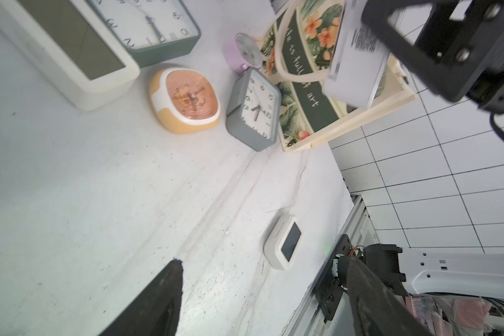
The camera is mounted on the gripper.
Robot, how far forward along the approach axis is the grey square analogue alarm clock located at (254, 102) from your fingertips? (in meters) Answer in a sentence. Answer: The gripper's remaining advance to be level with the grey square analogue alarm clock located at (254, 102) is 0.346 m.
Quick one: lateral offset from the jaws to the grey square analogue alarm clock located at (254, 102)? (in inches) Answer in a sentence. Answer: Taken left-right from the claw, the grey square analogue alarm clock located at (254, 102) is located 0.4 in left.
